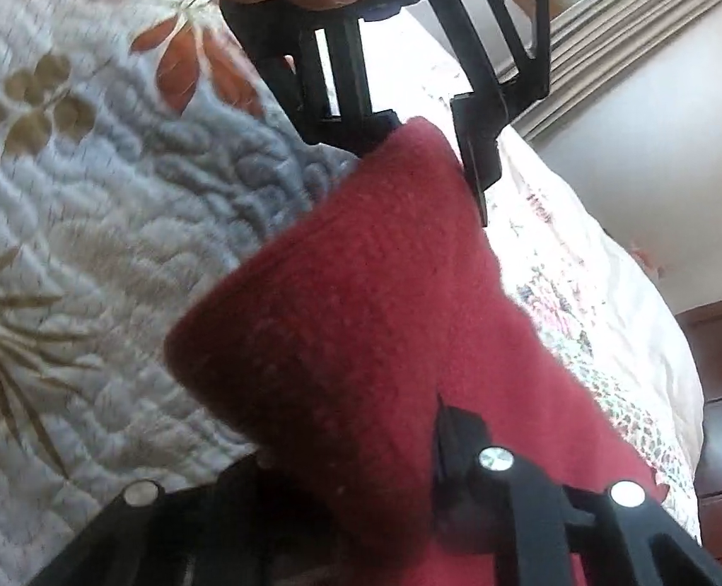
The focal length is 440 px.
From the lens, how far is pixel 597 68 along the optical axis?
1.383 meters

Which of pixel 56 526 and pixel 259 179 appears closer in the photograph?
pixel 56 526

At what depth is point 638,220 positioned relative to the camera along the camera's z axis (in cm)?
179.4

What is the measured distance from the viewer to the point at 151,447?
0.142 metres

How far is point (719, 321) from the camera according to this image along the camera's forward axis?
1.186 meters

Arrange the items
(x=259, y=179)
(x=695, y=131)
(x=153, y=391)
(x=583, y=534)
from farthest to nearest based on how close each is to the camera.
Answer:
(x=695, y=131)
(x=259, y=179)
(x=153, y=391)
(x=583, y=534)

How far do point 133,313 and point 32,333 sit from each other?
0.150 ft

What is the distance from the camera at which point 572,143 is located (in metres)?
1.680

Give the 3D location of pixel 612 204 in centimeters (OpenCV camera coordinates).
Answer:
(121.4, -41.9, 180.5)

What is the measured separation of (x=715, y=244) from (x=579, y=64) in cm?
109.7

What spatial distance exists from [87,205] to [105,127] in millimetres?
45

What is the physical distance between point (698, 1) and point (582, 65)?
0.600 meters

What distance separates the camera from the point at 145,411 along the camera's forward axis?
14.8cm

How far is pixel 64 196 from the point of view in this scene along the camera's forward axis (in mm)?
153

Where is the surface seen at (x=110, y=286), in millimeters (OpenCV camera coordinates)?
(-105, -1, 158)

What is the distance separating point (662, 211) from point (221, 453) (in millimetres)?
2216

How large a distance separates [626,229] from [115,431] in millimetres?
2258

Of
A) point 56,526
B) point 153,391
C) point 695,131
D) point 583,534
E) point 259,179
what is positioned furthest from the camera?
point 695,131

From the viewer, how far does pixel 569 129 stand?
64.41 inches

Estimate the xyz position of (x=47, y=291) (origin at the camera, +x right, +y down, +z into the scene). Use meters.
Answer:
(-0.124, 0.001, 0.138)

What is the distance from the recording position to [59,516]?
107mm

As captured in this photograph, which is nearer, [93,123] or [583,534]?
[583,534]

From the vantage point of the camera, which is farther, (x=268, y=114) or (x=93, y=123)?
(x=268, y=114)
